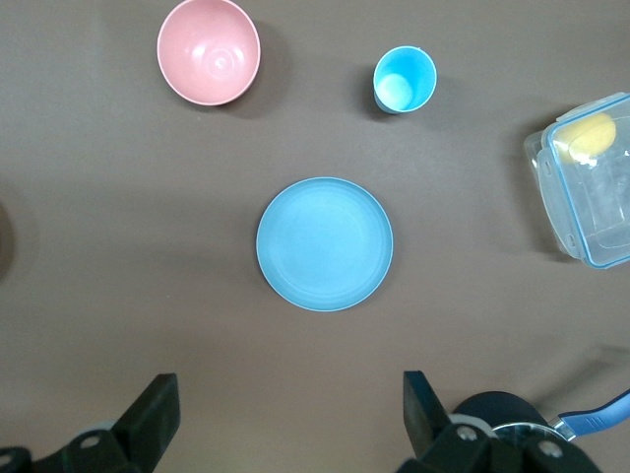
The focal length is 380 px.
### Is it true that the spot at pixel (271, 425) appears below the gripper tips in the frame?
Yes.

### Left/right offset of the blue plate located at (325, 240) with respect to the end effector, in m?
Probably 0.026 m to the right.

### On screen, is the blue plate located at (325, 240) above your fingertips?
Yes.

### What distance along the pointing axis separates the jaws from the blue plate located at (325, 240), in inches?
16.2 in.

